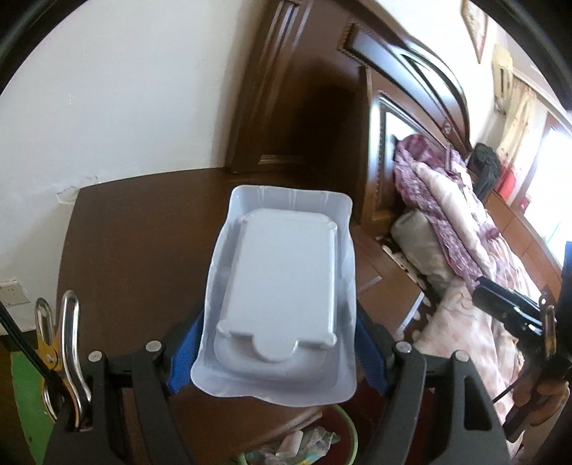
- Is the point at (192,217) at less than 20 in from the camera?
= yes
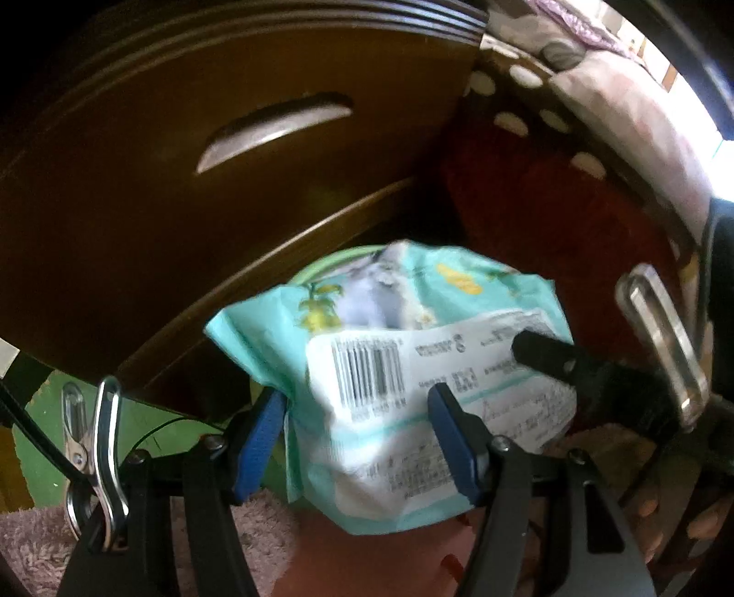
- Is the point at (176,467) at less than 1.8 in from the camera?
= no
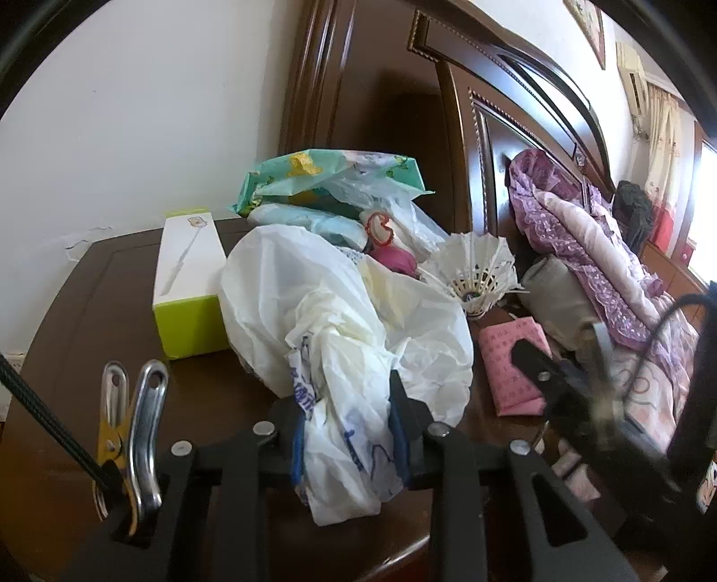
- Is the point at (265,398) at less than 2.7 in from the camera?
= no
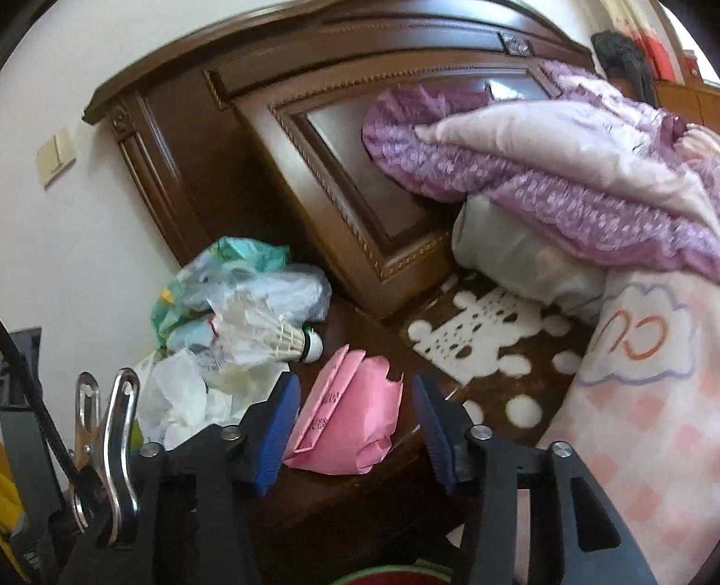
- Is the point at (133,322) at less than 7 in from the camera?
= no
